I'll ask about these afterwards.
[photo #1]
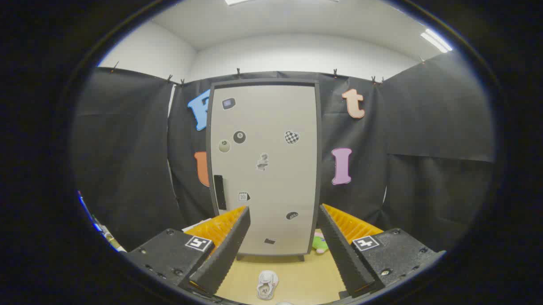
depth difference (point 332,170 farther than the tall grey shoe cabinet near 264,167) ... 64.5 centimetres
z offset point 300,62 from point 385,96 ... 18.7 centimetres
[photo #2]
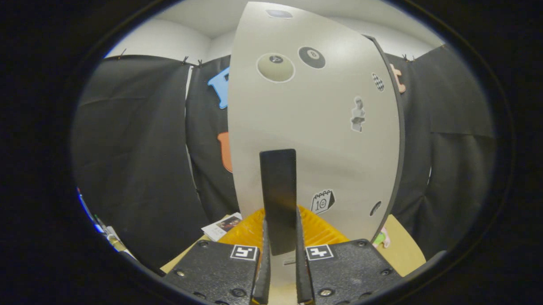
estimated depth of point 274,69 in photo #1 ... 107.2 centimetres
